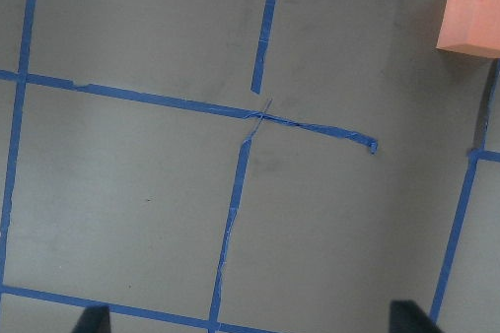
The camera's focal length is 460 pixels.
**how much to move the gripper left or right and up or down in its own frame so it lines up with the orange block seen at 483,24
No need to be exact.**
right 22cm, up 14cm

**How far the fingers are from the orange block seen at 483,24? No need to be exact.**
37cm

